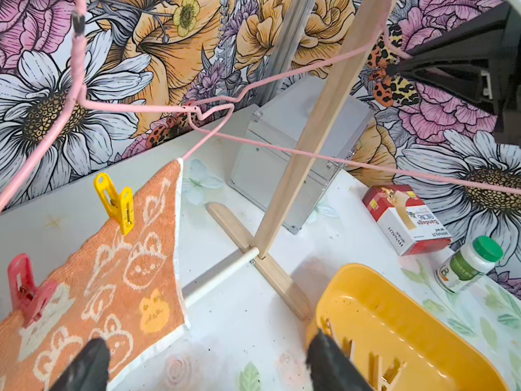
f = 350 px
Input: Should a centred tool travel away from or towards the left side of the frame to grab the red clothespin seen at x=28, y=290?
Output: Towards
Input: Moving your eyes downward from the top of the picture, which do you hit first: the yellow clothespin seen at x=116, y=202 or the red clothespin seen at x=28, y=290?
Output: The yellow clothespin
Input: If the robot grabbed at the view's centre and missed the yellow clothespin seen at x=116, y=202, on which side of the yellow clothespin seen at x=116, y=202 did that attempt land, left or right?
Output: Right
Input: Which way, right or left, would I slide the gripper in a photo edit to move it away from the red clothespin seen at x=28, y=290?
Output: Right
